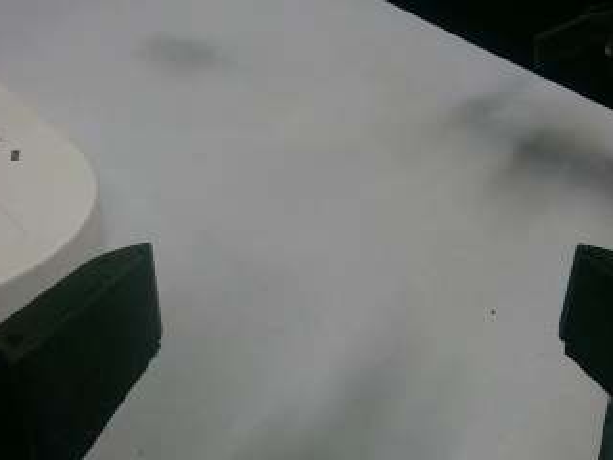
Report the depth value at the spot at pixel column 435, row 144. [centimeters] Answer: 31.6 centimeters
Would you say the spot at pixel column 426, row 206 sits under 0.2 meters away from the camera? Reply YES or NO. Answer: NO
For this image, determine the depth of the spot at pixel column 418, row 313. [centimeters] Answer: 19.4 centimeters
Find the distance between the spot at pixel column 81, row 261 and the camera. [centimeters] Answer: 15.1 centimeters
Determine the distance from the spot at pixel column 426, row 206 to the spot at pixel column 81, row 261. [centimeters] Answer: 18.9 centimeters
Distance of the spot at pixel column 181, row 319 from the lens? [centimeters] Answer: 16.4 centimeters
